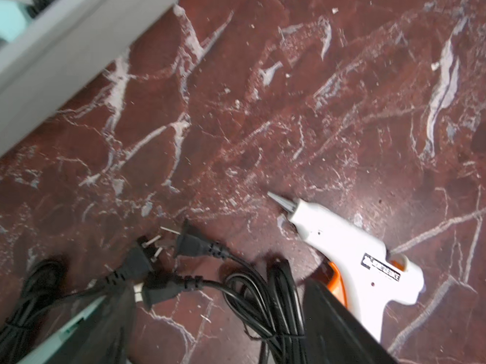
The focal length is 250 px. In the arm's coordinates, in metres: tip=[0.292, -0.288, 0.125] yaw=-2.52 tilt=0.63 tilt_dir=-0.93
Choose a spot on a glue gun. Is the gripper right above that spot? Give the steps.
Glue gun: pixel (375, 278)
Going straight down, the gripper lands at: (220, 240)
Error right in the picture ≈ 0.113 m
Error up in the picture ≈ -0.022 m
Picture right, in the arm's axes = (cos(yaw), sin(yaw)) = (cos(-2.52), sin(-2.52)) = (-0.813, -0.582)
Picture up, in the arm's axes = (-sin(yaw), cos(yaw)) = (0.582, -0.813)
Move = error right * picture right + error up * picture up = 0.113 * (-0.813, -0.582) + (-0.022) * (0.582, -0.813) = (-0.105, -0.048) m
New position = tip + move = (0.292, -0.288) + (-0.105, -0.048) = (0.187, -0.336) m
Distance to move = sqrt((-0.105)^2 + (-0.048)^2) = 0.115 m
Lined up (within 0.02 m)? 0.115 >= 0.02, so no
